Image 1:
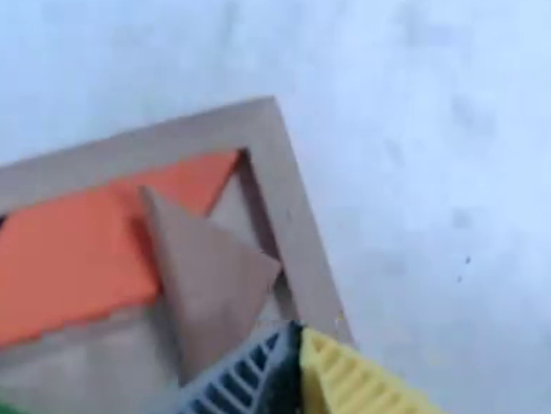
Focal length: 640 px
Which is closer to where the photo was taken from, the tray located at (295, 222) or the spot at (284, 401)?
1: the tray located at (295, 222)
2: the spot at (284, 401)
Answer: 2
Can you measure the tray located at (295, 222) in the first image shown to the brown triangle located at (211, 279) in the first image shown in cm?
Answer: 2.3 cm.
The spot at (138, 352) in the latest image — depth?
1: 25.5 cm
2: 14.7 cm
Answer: 2
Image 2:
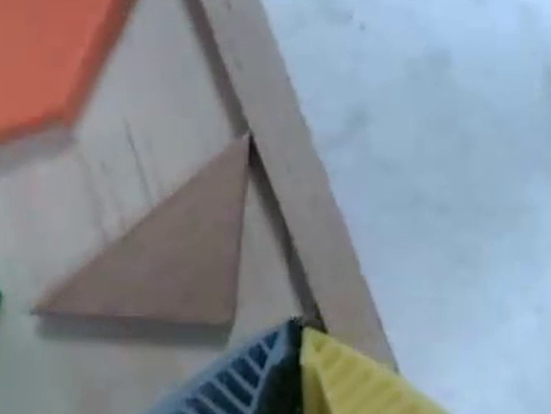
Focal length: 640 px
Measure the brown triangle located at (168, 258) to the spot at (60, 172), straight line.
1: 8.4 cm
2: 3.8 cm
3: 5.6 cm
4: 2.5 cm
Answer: 4
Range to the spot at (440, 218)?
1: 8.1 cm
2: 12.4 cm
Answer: 2
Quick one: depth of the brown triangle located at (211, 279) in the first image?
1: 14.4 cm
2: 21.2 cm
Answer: 1
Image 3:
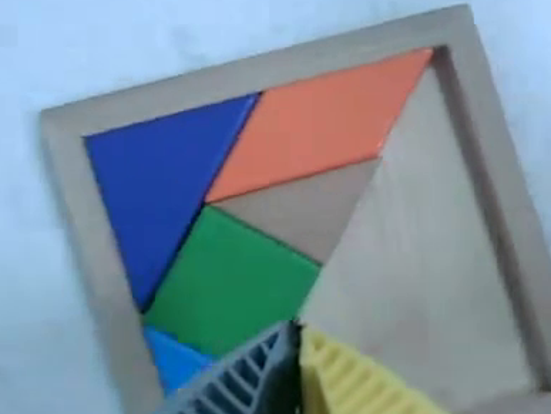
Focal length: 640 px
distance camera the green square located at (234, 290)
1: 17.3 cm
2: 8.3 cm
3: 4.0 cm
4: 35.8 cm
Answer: 1
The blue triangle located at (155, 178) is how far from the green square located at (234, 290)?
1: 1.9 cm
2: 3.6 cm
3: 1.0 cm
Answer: 2
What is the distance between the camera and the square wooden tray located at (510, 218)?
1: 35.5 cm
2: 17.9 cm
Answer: 2
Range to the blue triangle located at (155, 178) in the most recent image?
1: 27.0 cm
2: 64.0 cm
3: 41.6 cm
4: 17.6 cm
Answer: 4
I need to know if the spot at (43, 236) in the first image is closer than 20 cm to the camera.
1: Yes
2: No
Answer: 1
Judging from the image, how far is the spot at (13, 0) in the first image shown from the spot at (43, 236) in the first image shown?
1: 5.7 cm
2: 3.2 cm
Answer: 1
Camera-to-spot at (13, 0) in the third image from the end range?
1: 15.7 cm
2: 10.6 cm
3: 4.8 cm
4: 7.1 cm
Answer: 1
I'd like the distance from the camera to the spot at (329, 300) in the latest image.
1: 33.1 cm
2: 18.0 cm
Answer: 2
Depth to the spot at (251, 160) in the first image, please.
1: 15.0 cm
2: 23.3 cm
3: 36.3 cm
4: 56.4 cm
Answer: 1
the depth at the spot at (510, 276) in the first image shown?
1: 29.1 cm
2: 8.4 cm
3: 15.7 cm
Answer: 3
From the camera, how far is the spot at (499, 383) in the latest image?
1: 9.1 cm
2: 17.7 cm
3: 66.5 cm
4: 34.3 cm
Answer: 2
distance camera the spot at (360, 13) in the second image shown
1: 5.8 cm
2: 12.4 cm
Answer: 2
